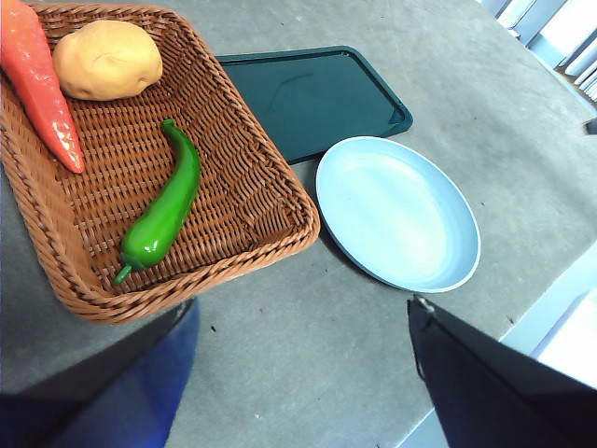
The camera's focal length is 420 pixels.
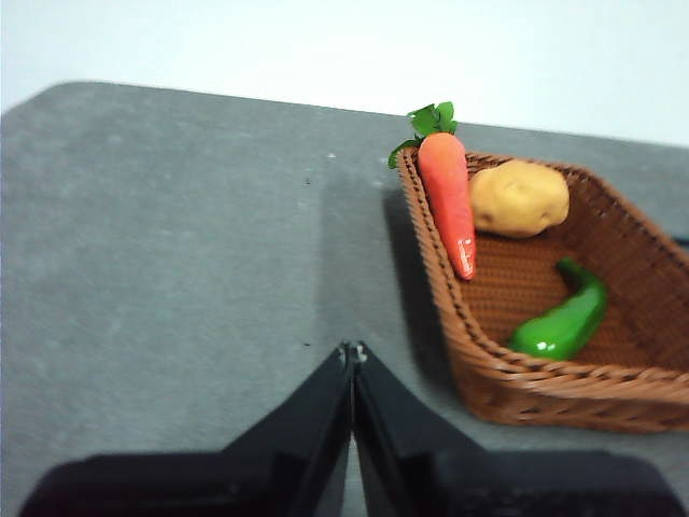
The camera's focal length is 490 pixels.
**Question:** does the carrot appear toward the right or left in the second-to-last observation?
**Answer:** left

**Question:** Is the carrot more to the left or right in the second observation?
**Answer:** right

